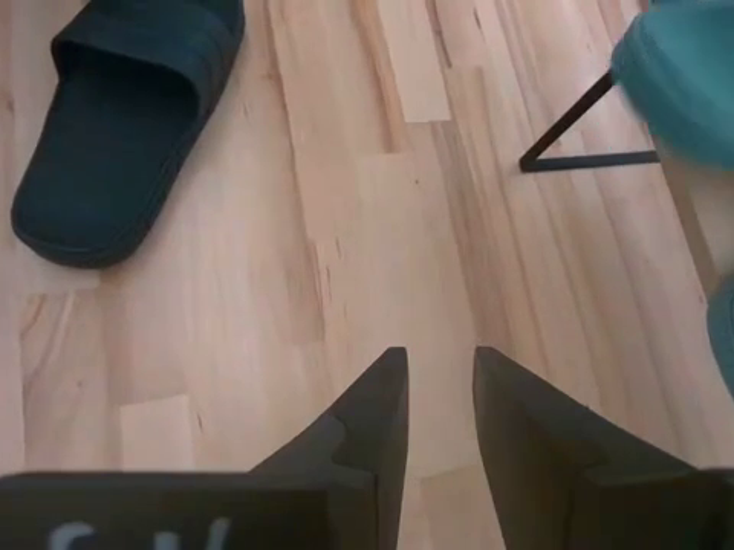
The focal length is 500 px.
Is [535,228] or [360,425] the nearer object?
[360,425]

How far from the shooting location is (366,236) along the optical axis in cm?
37.4

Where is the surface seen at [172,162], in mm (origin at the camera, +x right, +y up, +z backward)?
(-130, 76, -343)

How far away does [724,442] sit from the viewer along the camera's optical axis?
1.213 ft

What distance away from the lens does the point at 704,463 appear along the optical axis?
14.29 inches

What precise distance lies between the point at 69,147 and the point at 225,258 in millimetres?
118

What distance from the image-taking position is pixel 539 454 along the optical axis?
69mm

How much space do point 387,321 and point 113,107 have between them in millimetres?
233

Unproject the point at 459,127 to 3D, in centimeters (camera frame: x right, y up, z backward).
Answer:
(7.8, 12.4, -41.3)

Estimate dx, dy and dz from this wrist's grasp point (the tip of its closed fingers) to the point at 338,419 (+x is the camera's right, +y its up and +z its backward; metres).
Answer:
(-0.022, -0.001, 0.036)

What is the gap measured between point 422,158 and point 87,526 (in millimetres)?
385

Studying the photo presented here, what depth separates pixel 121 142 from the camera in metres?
0.335

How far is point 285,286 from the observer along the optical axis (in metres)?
0.354

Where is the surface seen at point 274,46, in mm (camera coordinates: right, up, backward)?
(-74, 184, -405)

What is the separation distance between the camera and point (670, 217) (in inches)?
16.52

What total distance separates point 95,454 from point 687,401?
0.424 meters

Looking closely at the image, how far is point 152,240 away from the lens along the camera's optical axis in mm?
348

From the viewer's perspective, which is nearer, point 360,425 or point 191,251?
point 360,425

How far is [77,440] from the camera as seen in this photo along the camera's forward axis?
30.9 centimetres

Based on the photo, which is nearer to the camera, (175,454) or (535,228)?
(175,454)

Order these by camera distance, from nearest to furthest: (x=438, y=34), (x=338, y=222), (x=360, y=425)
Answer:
(x=360, y=425)
(x=338, y=222)
(x=438, y=34)

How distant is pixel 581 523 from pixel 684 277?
426mm

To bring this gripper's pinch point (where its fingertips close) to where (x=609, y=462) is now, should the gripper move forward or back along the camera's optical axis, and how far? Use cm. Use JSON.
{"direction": "back", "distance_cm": 5.0}

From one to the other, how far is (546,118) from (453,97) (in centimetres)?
8.7

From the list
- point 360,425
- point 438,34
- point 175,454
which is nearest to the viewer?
point 360,425

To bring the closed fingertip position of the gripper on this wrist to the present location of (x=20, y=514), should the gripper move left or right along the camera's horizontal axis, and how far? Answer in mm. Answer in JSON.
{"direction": "left", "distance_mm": 43}

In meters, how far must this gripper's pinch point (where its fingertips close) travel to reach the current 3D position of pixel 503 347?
0.274
